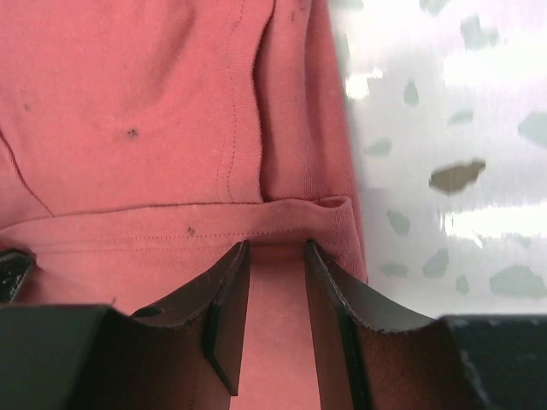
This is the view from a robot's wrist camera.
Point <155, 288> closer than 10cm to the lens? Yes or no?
No
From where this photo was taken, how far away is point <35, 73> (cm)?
16.9cm
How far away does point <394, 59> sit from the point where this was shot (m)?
0.121m
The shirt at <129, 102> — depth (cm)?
15.6cm
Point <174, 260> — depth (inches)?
6.8in
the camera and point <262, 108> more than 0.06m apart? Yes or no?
Yes
